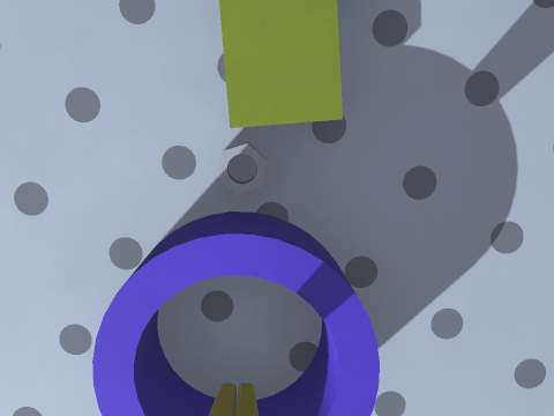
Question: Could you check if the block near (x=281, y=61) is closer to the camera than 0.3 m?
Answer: Yes

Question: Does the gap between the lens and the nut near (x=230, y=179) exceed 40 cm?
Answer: No

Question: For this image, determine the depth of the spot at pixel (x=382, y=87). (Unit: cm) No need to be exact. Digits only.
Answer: 22

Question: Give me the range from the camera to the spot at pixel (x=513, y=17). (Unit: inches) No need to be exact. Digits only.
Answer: 9

